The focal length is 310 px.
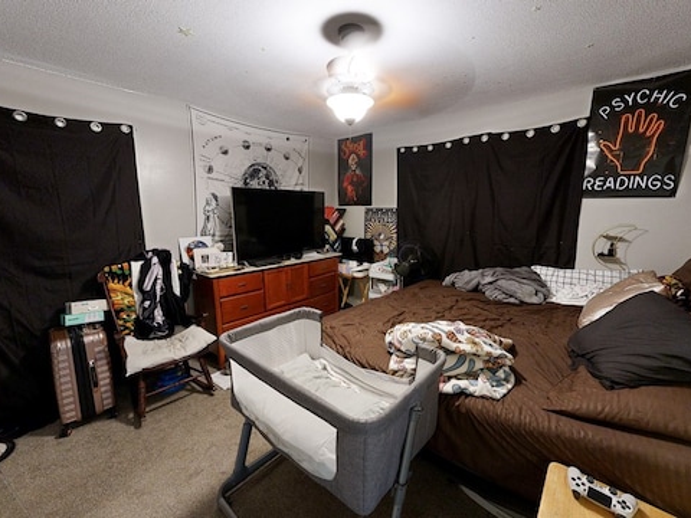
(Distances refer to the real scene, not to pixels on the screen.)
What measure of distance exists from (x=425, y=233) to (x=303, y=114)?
5.78 ft

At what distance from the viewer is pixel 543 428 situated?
1117 millimetres

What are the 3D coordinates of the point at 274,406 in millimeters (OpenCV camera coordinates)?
(-270, 563, 1181)

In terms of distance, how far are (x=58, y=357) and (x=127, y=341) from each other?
348 millimetres

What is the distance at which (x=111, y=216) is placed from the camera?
7.65 ft

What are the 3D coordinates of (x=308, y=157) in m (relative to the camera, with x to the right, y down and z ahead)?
(-0.45, -1.27, 3.86)

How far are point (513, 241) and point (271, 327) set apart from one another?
7.83ft

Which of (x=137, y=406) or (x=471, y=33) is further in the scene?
(x=137, y=406)

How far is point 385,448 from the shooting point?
910 millimetres

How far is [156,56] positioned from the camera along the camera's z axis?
188cm

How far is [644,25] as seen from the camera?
5.03ft

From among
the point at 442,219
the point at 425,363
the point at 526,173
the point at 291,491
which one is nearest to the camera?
the point at 425,363

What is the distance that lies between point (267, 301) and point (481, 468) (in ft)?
7.27

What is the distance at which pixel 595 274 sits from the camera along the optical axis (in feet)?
7.88

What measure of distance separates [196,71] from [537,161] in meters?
2.74

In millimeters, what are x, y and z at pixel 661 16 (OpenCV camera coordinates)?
(1540, -1180, 1468)

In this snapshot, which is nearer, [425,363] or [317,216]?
[425,363]

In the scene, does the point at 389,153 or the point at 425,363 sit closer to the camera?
the point at 425,363

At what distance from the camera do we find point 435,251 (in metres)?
3.33

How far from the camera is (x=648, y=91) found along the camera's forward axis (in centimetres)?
213

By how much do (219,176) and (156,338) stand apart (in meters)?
1.60

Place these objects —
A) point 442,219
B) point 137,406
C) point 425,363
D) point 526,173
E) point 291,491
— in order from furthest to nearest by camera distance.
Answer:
1. point 442,219
2. point 526,173
3. point 137,406
4. point 291,491
5. point 425,363

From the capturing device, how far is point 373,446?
0.86 m
